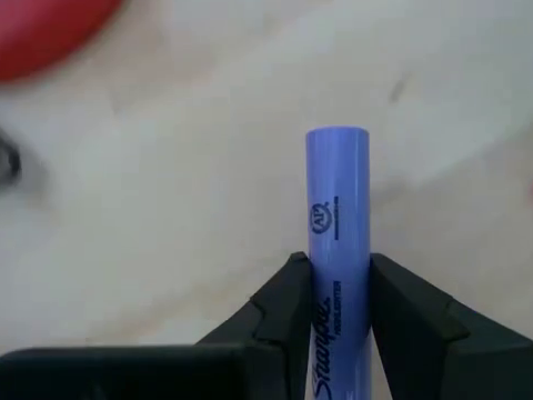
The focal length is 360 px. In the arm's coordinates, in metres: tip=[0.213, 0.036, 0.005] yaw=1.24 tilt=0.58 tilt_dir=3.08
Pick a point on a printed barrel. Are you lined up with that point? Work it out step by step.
Printed barrel: at (331, 295)
Where the gripper would land: (334, 266)
Gap right in the picture ≈ 0.000 m
Gap up in the picture ≈ -0.007 m
Picture right, in the arm's axes = (cos(yaw), sin(yaw)) = (cos(1.24), sin(1.24)) = (0.325, 0.946)
Picture up, in the arm's axes = (-sin(yaw), cos(yaw)) = (-0.946, 0.325)
Move = gap right × picture right + gap up × picture up = 0.000 × (0.325, 0.946) + (-0.007) × (-0.946, 0.325) = (0.007, -0.002) m
Target = tip + move = (0.213, 0.036) + (0.007, -0.002) = (0.220, 0.034) m
Length of the move = √(0.007² + (-0.002)²) = 0.007 m
Lined up (within 0.02 m)? 0.007 < 0.02, so yes
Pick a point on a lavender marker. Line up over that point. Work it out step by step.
Lavender marker: at (339, 177)
Where the gripper would land: (334, 266)
Gap right in the picture ≈ 0.003 m
Gap up in the picture ≈ 0.022 m
Picture right, in the arm's axes = (cos(yaw), sin(yaw)) = (cos(1.24), sin(1.24)) = (0.325, 0.946)
Picture up, in the arm's axes = (-sin(yaw), cos(yaw)) = (-0.946, 0.325)
Move = gap right × picture right + gap up × picture up = 0.003 × (0.325, 0.946) + 0.022 × (-0.946, 0.325) = (-0.020, 0.010) m
Target = tip + move = (0.213, 0.036) + (-0.020, 0.010) = (0.193, 0.046) m
Length of the move = √((-0.020)² + 0.010²) = 0.022 m
Lined up to begin with (within 0.02 m)? 0.022 ≥ 0.02, so no
